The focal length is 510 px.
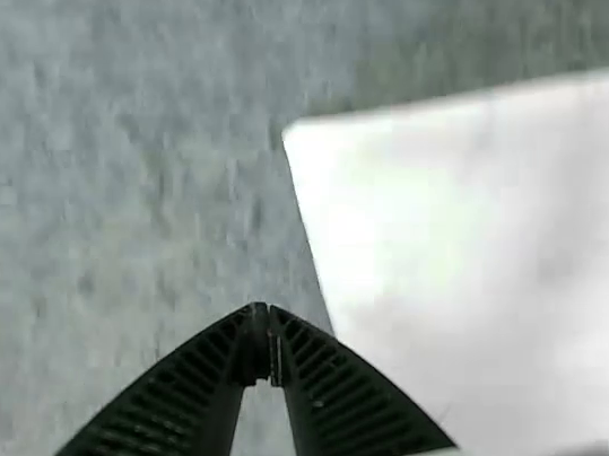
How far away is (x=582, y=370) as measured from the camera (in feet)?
0.683

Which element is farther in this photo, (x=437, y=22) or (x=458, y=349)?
(x=458, y=349)

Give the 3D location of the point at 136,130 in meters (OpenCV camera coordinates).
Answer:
(-0.056, -0.033, 0.171)

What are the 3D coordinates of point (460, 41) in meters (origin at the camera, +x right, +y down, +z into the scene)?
(0.049, -0.059, 0.164)

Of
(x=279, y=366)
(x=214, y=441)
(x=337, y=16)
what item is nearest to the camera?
(x=214, y=441)

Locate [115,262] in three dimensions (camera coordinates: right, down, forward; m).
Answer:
(-0.070, 0.013, 0.187)

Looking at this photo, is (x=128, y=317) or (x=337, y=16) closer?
(x=337, y=16)

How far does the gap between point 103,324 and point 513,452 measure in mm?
180

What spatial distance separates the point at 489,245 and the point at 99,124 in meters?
0.142

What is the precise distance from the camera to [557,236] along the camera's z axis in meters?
0.187

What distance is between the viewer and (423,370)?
20.7 centimetres

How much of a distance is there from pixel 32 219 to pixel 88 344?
54mm

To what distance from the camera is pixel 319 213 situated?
0.182 meters

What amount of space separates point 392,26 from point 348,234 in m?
0.070

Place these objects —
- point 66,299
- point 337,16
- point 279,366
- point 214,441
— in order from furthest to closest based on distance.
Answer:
point 66,299
point 337,16
point 279,366
point 214,441

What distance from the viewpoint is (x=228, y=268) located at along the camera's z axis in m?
0.189

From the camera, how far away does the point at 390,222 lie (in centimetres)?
18.4

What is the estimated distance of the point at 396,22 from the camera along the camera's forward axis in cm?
16.1

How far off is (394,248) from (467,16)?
7.9cm

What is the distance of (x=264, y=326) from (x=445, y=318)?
0.102 metres

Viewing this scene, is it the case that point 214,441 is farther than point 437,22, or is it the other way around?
point 437,22

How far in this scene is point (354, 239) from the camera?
18.6 cm

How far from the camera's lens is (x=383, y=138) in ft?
0.569
